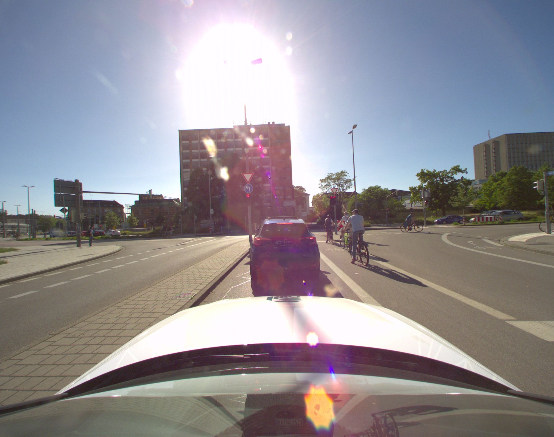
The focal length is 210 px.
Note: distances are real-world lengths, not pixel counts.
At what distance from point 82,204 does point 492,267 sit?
28874mm

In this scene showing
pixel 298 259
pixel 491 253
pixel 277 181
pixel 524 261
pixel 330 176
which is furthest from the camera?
pixel 277 181

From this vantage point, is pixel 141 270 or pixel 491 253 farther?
pixel 491 253

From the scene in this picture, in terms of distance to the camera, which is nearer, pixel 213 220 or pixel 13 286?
pixel 13 286

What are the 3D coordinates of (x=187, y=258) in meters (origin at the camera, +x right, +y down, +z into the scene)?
(-3.88, 1.70, 8.59)

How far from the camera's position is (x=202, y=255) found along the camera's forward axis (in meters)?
9.20

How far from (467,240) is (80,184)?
3119 cm

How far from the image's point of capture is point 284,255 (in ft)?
16.1

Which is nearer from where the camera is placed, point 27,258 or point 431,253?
point 431,253

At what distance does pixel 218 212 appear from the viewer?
2073 inches

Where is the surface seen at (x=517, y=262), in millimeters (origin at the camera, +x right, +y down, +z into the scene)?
(7448, 1408, 6535)

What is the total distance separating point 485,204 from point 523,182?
8.84 m

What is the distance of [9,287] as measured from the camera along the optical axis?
18.9 feet

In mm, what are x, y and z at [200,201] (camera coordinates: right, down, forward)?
(-19609, -3841, 50547)

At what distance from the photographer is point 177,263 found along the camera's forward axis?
770cm

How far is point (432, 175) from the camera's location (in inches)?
1752

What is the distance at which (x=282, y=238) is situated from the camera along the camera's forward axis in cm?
492

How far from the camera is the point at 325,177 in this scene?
2630 inches

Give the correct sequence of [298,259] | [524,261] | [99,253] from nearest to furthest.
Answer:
[298,259], [524,261], [99,253]

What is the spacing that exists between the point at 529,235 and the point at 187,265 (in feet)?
58.4

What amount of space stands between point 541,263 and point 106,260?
1666 centimetres

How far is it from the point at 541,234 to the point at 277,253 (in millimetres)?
15932

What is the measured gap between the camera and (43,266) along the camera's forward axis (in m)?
8.58
